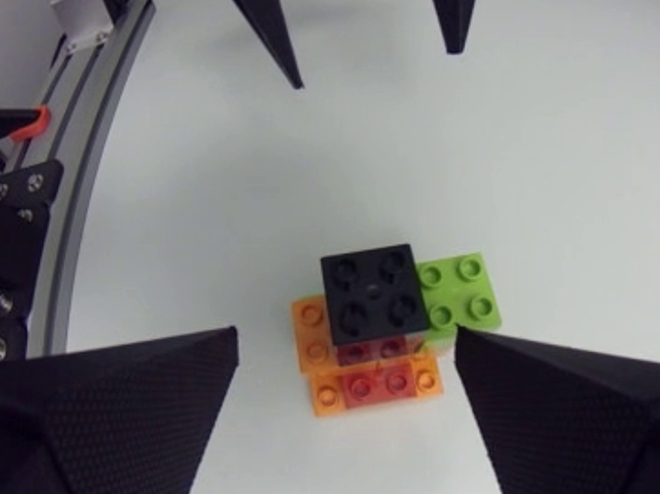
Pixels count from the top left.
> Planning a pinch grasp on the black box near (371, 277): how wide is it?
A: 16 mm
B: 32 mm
B: 32 mm
